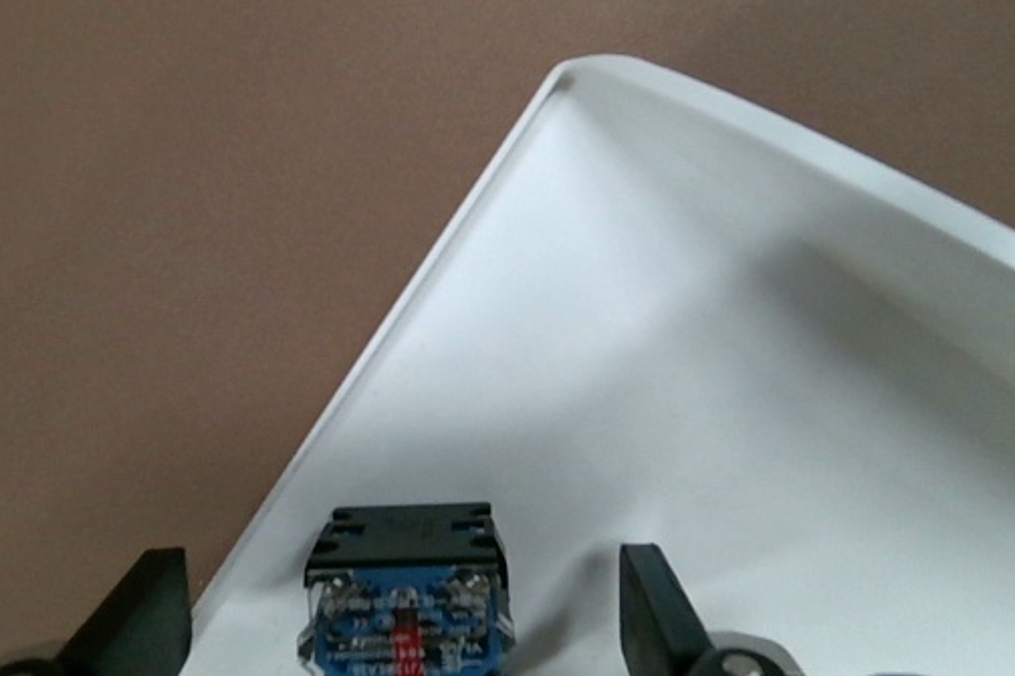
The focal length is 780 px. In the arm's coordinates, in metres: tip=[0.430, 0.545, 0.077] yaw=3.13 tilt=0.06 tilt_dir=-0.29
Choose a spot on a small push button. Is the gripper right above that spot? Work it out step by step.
Small push button: pixel (404, 608)
Going straight down, the gripper lands at: (403, 563)
Error right in the picture ~ 0.003 m
Error up in the picture ~ 0.006 m (measured parallel to the ground, though from here the point appears below the landing spot)
Picture right, in the arm's axes = (cos(yaw), sin(yaw)) = (cos(3.13), sin(3.13)) = (-1.000, 0.012)
Picture up, in the arm's axes = (-sin(yaw), cos(yaw)) = (-0.012, -1.000)
Move = error right * picture right + error up * picture up = 0.003 * (-1.000, 0.012) + 0.006 * (-0.012, -1.000) = (-0.003, -0.006) m
New position = tip + move = (0.430, 0.545) + (-0.003, -0.006) = (0.427, 0.539) m
Distance to move = sqrt((-0.003)**2 + (-0.006)**2) = 0.007 m
Lined up (within 0.02 m)? 0.007 < 0.02, so yes
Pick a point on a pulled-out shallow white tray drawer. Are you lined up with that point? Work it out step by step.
Pulled-out shallow white tray drawer: pixel (773, 398)
Going straight down, the gripper lands at: (403, 563)
Error right in the picture ~ 0.076 m
Error up in the picture ~ 0.036 m
Picture right, in the arm's axes = (cos(yaw), sin(yaw)) = (cos(3.13), sin(3.13)) = (-1.000, 0.012)
Picture up, in the arm's axes = (-sin(yaw), cos(yaw)) = (-0.012, -1.000)
Move = error right * picture right + error up * picture up = 0.076 * (-1.000, 0.012) + 0.036 * (-0.012, -1.000) = (-0.076, -0.035) m
New position = tip + move = (0.430, 0.545) + (-0.076, -0.035) = (0.354, 0.510) m
Distance to move = sqrt((-0.076)**2 + (-0.035)**2) = 0.084 m
Lined up (within 0.02 m)? 0.084 >= 0.02, so no
